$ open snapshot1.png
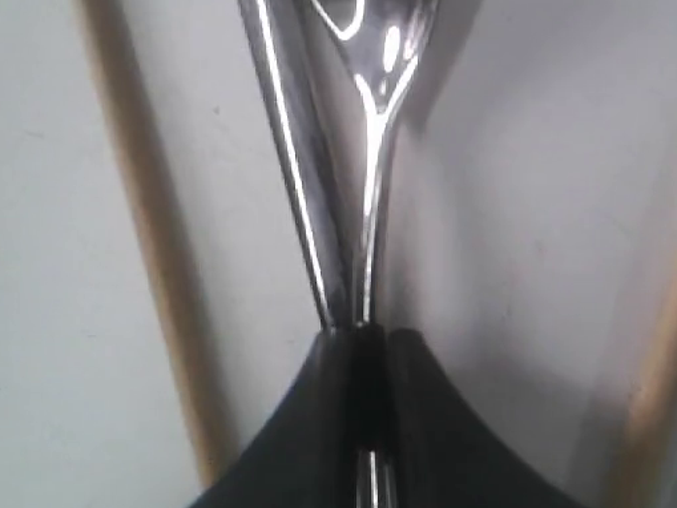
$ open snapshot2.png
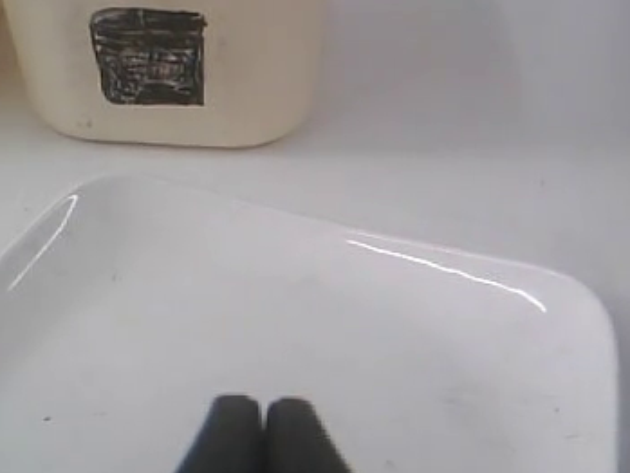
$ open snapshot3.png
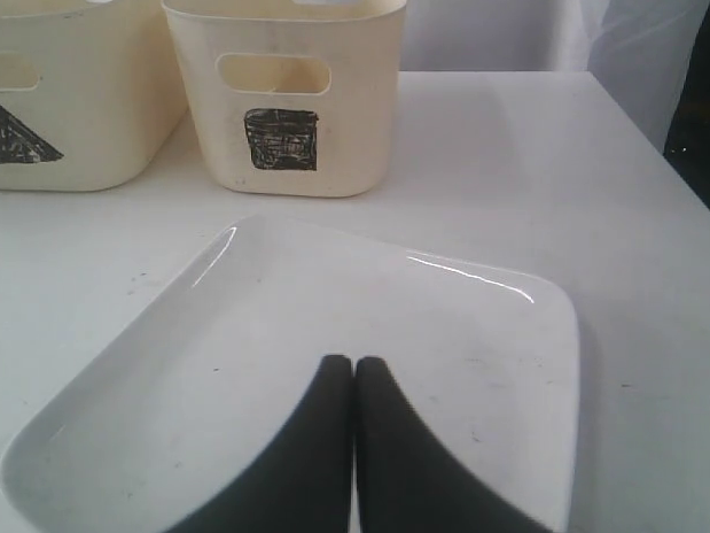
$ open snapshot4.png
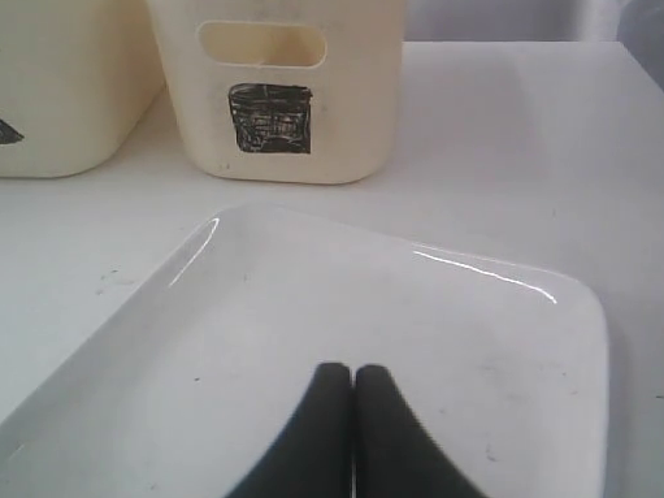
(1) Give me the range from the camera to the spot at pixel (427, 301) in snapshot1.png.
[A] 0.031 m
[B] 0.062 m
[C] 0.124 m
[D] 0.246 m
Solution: C
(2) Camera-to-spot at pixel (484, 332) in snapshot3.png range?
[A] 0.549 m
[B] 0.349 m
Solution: B
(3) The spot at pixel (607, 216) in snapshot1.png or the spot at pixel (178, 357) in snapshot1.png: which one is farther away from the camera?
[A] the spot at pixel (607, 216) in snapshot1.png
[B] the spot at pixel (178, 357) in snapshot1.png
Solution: B
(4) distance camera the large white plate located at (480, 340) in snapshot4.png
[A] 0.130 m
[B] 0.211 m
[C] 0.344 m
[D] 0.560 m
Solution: C
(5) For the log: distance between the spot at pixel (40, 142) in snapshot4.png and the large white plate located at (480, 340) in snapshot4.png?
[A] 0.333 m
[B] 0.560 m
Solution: A
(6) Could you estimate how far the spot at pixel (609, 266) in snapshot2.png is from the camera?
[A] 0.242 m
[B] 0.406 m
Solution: B
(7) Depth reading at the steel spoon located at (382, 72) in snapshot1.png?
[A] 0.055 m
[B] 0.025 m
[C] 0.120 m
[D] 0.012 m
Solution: C
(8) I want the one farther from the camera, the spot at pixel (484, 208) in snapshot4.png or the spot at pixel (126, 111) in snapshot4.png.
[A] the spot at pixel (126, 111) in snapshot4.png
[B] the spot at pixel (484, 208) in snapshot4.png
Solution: A
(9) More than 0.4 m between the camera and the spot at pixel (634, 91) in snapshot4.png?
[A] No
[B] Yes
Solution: B
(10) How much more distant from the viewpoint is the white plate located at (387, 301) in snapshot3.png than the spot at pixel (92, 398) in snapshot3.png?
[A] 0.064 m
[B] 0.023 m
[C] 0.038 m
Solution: A
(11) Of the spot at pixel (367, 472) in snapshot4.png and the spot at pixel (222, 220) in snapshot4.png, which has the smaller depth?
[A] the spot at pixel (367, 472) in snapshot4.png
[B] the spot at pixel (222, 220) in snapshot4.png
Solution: A
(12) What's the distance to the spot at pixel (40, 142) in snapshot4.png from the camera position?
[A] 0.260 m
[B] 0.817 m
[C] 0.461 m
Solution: C
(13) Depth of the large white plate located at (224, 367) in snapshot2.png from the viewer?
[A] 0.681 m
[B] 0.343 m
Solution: B
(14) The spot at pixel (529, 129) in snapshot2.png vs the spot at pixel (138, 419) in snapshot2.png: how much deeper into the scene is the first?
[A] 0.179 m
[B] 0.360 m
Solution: A
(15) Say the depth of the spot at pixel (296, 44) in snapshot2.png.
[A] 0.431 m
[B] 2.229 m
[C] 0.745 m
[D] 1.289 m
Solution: A
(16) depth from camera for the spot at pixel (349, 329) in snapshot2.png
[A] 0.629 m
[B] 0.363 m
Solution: B
